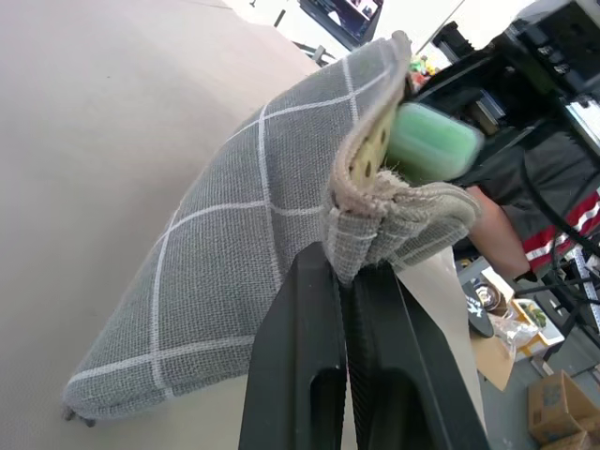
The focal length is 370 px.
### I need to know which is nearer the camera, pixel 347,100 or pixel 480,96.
pixel 347,100

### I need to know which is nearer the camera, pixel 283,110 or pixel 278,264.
pixel 278,264

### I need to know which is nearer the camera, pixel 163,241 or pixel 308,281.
pixel 308,281

